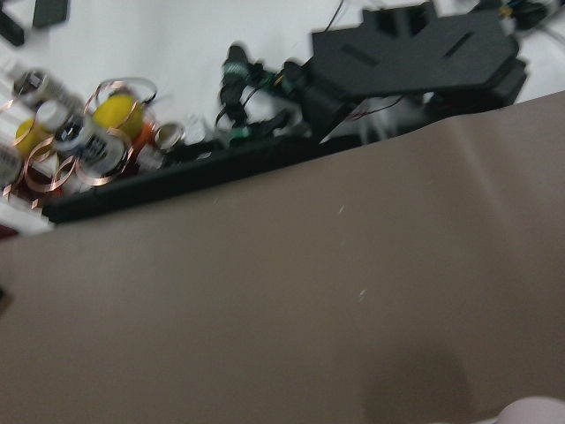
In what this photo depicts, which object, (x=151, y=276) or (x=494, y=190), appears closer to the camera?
(x=494, y=190)

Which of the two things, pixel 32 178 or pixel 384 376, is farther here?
pixel 32 178

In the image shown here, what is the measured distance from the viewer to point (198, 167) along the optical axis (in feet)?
1.659

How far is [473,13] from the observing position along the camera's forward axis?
0.499 meters

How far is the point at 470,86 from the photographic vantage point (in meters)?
0.468

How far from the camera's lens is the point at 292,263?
470 mm

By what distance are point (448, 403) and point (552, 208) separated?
0.758ft

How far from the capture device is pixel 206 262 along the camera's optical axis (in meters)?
0.490

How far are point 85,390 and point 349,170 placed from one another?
0.398 meters

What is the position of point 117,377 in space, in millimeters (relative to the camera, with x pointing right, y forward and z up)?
(-187, 466, -185)

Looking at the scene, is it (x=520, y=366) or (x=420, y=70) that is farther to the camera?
(x=420, y=70)

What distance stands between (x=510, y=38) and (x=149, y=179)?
0.464 m

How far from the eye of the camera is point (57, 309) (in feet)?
1.660

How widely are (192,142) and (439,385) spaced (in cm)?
41.8

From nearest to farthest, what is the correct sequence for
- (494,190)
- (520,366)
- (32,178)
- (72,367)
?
(520,366) < (494,190) < (72,367) < (32,178)

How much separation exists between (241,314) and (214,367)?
0.063 meters

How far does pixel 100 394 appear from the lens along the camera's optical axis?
463 millimetres

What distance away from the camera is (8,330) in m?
0.509

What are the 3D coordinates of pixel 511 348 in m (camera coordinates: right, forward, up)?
(0.224, 0.402, -0.131)

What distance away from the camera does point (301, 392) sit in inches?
16.70

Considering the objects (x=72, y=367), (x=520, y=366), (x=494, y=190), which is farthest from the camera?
(x=72, y=367)

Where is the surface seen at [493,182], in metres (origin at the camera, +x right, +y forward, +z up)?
(0.231, 0.452, 0.035)

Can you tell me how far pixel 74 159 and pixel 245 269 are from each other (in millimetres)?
276
